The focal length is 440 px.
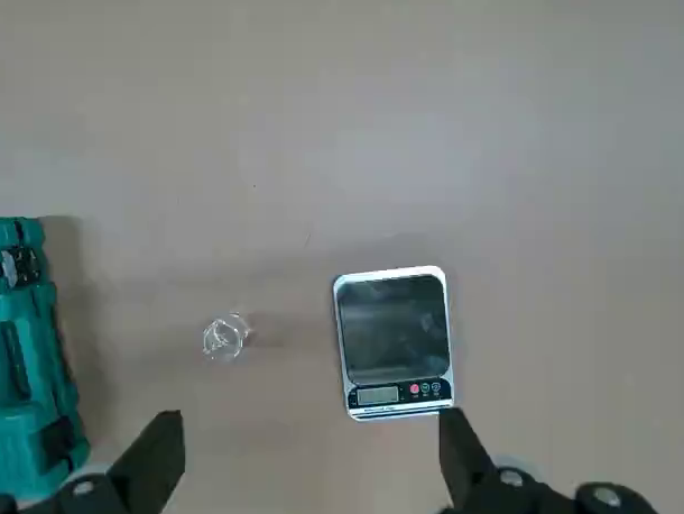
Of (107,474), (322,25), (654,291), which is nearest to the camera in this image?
(107,474)

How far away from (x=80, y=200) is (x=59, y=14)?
9.23 inches

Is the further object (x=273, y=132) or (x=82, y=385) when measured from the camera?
(x=82, y=385)

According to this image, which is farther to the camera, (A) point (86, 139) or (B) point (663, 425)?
(B) point (663, 425)

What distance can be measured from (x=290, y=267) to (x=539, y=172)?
0.353m

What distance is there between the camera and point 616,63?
21.93 inches

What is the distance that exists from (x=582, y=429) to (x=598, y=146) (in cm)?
39.2

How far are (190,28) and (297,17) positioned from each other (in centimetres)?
13.8

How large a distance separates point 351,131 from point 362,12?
148mm

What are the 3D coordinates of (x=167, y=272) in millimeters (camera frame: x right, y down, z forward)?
(-236, 21, 585)

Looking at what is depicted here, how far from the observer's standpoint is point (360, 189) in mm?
574

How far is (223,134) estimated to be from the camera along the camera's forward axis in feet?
1.852

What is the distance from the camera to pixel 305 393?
60.4 centimetres

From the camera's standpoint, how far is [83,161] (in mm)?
567

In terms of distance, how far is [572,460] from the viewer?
61.8 centimetres

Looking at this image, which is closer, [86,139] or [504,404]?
[86,139]

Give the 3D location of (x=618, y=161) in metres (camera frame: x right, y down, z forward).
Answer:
(0.364, -0.127, 0.571)

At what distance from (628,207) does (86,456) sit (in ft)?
2.678

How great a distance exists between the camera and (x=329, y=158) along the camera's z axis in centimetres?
56.9

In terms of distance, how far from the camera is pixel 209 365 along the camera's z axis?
23.60 inches

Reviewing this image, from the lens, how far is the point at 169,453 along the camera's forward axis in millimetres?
125

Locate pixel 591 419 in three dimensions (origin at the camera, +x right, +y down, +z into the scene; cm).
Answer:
(35.3, 22.9, 61.1)

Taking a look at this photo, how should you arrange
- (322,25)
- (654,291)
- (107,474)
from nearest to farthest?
(107,474), (322,25), (654,291)
